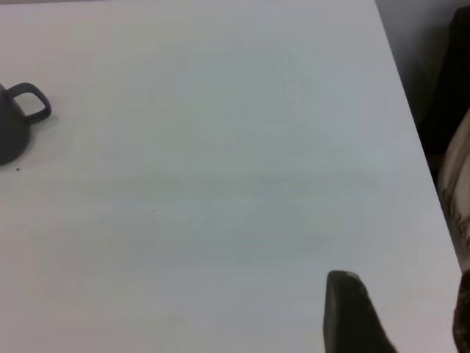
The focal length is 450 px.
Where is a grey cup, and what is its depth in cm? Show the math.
Position in the image: (11, 132)
Edge pixels: (25, 82), (25, 149)
Apparent size = 149 - 82 = 67 px
Actual size ~ 8.4 cm
Distance from the camera = focal length * actual size / apparent size = 450 * 8.4 / 67 = 56.4 cm
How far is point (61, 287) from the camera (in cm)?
48.0
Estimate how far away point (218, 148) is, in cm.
57.0
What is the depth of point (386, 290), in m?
0.472
